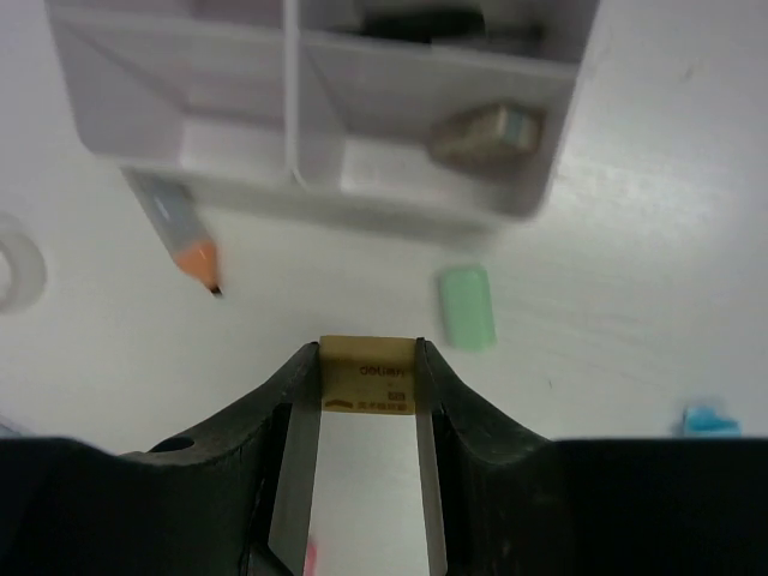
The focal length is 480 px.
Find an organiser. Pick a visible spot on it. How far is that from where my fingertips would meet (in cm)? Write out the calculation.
Where the fingertips would meet: pixel (369, 353), depth ≈ 14.9 cm
Organiser: pixel (259, 95), depth ≈ 22.7 cm
Forward = object depth − fingertip depth = 22.7 − 14.9 = 7.8 cm
Right of the fingertips ≈ -5.6 cm
Down from the fingertips ≈ -11.3 cm
Total distance = √(forward² + right² + down²) = √(7.8² + (-5.6)² + (-11.3)²) = 14.8 cm
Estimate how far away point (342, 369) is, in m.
0.145
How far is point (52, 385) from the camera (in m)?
0.284
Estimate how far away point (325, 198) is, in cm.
25.3
